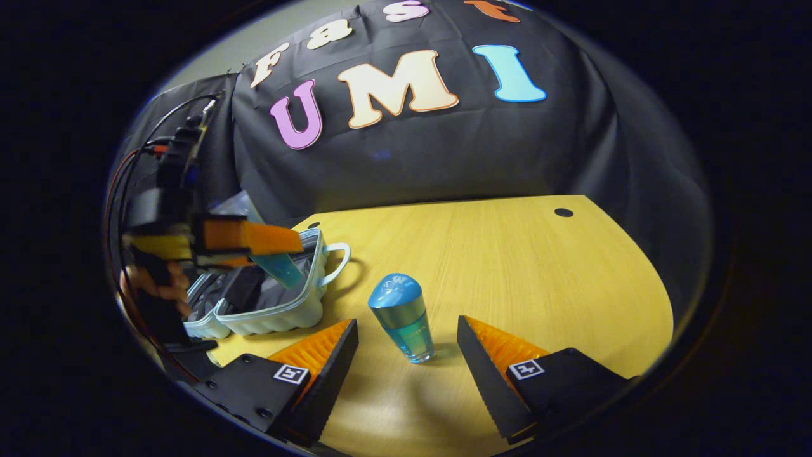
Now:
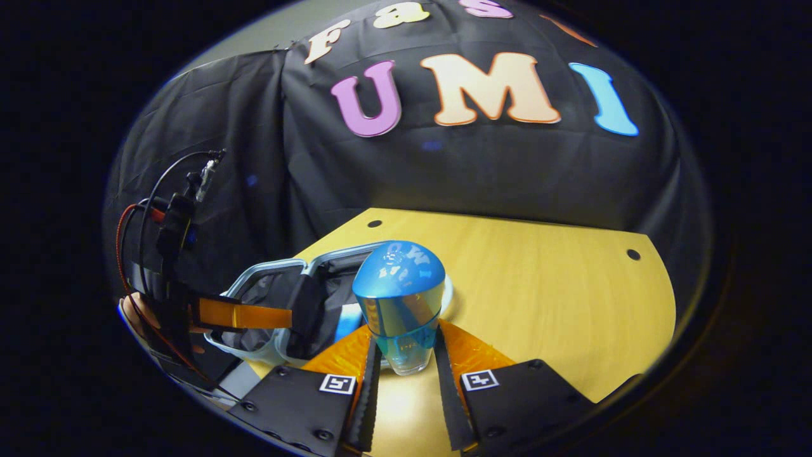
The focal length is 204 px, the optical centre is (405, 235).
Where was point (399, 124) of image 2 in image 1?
[322, 134]
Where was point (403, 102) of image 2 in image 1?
[324, 114]
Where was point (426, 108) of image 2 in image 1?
[342, 116]
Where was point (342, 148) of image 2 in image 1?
[282, 162]
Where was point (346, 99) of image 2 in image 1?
[281, 117]
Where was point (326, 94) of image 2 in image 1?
[266, 115]
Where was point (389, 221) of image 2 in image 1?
[325, 222]
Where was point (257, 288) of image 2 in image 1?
[214, 284]
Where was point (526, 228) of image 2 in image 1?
[444, 207]
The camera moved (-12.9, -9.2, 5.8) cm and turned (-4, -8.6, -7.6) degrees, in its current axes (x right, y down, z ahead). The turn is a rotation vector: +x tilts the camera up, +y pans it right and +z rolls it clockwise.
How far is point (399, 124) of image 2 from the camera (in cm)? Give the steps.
In image 1: (322, 134)
Lens distortion: too large to triangulate
Estimated depth ≈ 56.3 cm
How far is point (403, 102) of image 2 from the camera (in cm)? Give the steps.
In image 1: (324, 114)
Lens distortion: too large to triangulate
Estimated depth ≈ 50.7 cm
